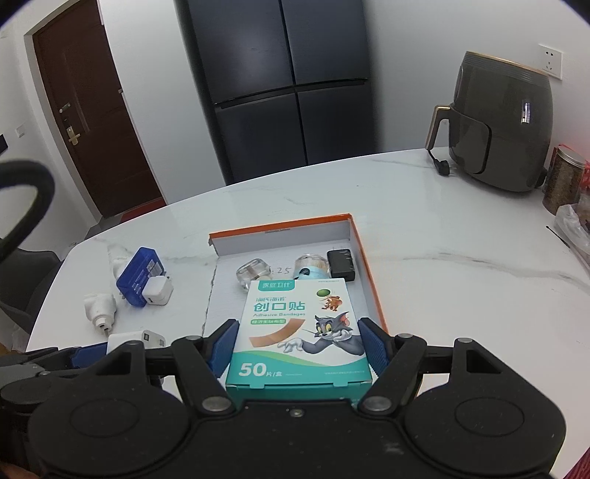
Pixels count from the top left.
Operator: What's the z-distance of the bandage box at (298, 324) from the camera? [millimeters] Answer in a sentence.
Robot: Its depth is about 137 mm.
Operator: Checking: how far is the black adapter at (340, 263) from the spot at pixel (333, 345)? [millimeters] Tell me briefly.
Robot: Roughly 261 mm in a straight line.
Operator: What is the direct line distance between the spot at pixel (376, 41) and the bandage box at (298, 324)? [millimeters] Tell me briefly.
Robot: Somewhere around 1457 mm.
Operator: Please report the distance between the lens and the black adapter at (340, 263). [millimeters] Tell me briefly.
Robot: 378 mm from the camera.
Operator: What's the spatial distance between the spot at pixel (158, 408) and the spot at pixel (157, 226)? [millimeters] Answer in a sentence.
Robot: They're about 610 mm apart.
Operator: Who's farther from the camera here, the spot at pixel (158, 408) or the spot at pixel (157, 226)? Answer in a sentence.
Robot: The more distant is the spot at pixel (157, 226).
